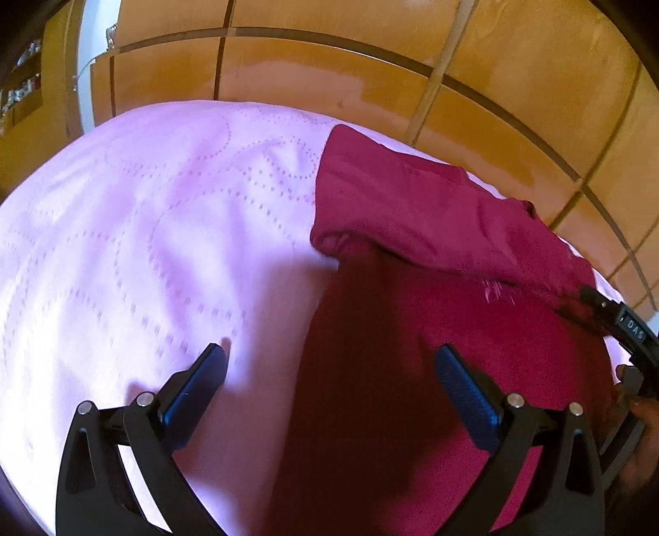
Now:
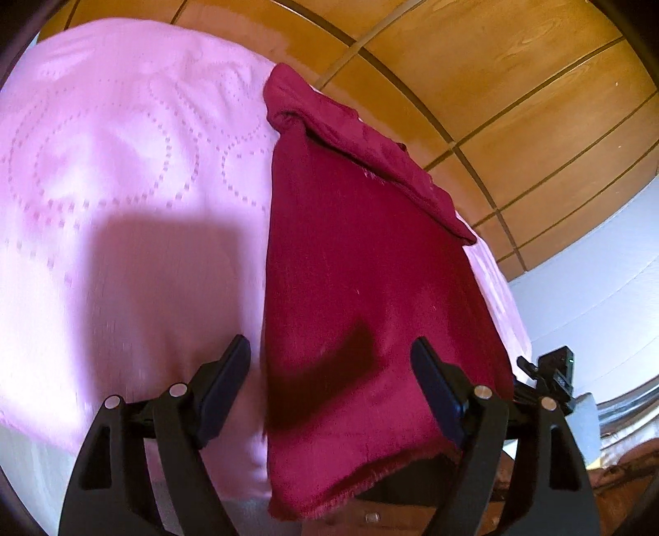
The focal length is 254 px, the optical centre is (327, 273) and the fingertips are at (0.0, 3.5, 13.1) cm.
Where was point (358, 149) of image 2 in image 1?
[471, 261]
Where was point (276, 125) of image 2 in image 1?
[328, 250]
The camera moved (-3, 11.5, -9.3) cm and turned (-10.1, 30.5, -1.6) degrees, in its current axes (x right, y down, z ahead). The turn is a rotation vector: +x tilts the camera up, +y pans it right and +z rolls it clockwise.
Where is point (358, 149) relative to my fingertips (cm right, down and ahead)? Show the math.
Same point in image 1: (471, 261)
Lens distortion: too large to triangulate
Estimated depth: about 29.4 cm
Right of the camera: about 3.9 cm
Down from the camera: about -15.7 cm
From the fingertips = (right, down, depth) - fingertips = (3.9, -15.7, 29.4) - (0.0, 3.5, 13.1) = (3.9, -19.2, 16.3) cm
Between the fingers? no
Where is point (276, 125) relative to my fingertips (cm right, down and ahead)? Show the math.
Same point in image 1: (328, 250)
Lens distortion: large, but it mostly cancels out here
With the camera's turn undone = (328, 250) rotated by (10.1, -30.5, 1.6) degrees = (177, 193)
Parallax in x = 177 - 276 = -99 px
Pixels from centre = 177 - 327 = -150 px
Depth = (focal length * move right - pixels from centre * move ahead) / parallax = (254 * (-3) - (-150) * (-9.3)) / (-99) = (-762 - 1395) / (-99) = -2157 / (-99) = 21.8 cm
Right of the camera: about -5.1 cm
Down from the camera: about -14.8 cm
From the fingertips = (right, down, depth) - fingertips = (-5.1, -14.8, 21.8) - (0.0, 3.5, 13.1) = (-5.1, -18.3, 8.7) cm
Between the fingers? no
